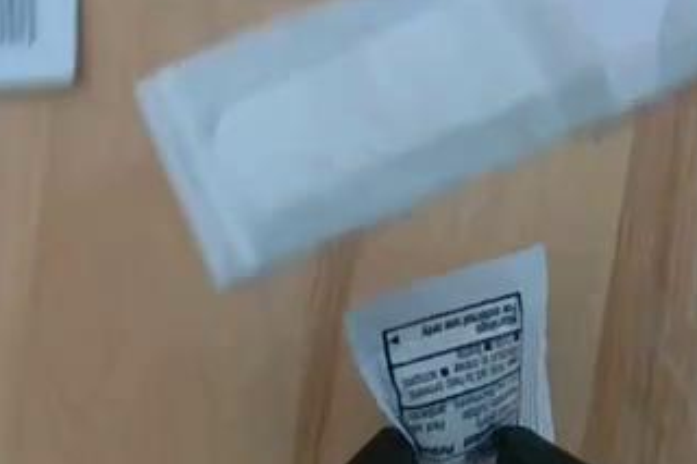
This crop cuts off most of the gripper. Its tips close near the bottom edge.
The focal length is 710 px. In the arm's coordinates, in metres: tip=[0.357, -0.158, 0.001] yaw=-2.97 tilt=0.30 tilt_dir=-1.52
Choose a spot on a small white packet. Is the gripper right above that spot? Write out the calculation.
Small white packet: pixel (454, 395)
Going straight down, the gripper lands at: (448, 450)
Offset right in the picture ≈ 0.001 m
Offset up in the picture ≈ 0.009 m
Picture right, in the arm's axes = (cos(yaw), sin(yaw)) = (cos(-2.97), sin(-2.97)) = (-0.985, -0.171)
Picture up, in the arm's axes = (-sin(yaw), cos(yaw)) = (0.171, -0.985)
Move = offset right × picture right + offset up × picture up = 0.001 × (-0.985, -0.171) + 0.009 × (0.171, -0.985) = (0.001, -0.009) m
New position = tip + move = (0.357, -0.158) + (0.001, -0.009) = (0.358, -0.167) m
Distance to move = √(0.001² + (-0.009)²) = 0.009 m
Lined up (within 0.02 m)? 0.009 < 0.02, so yes
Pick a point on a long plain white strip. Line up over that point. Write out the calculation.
Long plain white strip: pixel (421, 90)
Going straight down, the gripper lands at: (448, 450)
Offset right in the picture ≈ -0.003 m
Offset up in the picture ≈ 0.056 m
Picture right, in the arm's axes = (cos(yaw), sin(yaw)) = (cos(-2.97), sin(-2.97)) = (-0.985, -0.171)
Picture up, in the arm's axes = (-sin(yaw), cos(yaw)) = (0.171, -0.985)
Move = offset right × picture right + offset up × picture up = -0.003 × (-0.985, -0.171) + 0.056 × (0.171, -0.985) = (0.013, -0.055) m
New position = tip + move = (0.357, -0.158) + (0.013, -0.055) = (0.370, -0.213) m
Distance to move = √(0.013² + (-0.055)²) = 0.057 m
Lined up already (within 0.02 m)? 0.057 ≥ 0.02, so no
